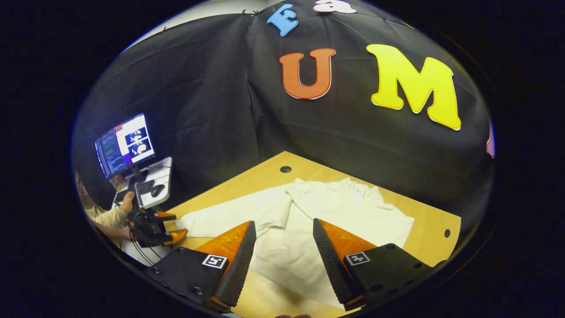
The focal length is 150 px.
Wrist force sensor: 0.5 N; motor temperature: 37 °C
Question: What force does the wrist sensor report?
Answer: 0.5 N

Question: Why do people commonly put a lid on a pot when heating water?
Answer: A lid keeps heat in, so the water boils sooner.

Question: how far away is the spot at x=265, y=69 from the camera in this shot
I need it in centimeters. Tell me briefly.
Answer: Roughly 65.6cm from the viewpoint.

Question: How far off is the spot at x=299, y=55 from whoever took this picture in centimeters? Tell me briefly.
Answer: Somewhere near 48.1cm.

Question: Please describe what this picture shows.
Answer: A fisheye view shows two dark and orange gripper jaws above a wooden table with pale fabric spread on it, in front of a black curtain decorated with colourful letters.

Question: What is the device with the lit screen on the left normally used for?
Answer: It is normally used for displaying information from a computer.

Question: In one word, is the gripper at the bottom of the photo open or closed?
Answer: Open

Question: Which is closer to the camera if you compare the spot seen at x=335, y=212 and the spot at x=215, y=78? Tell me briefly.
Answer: Closer: the spot seen at x=335, y=212

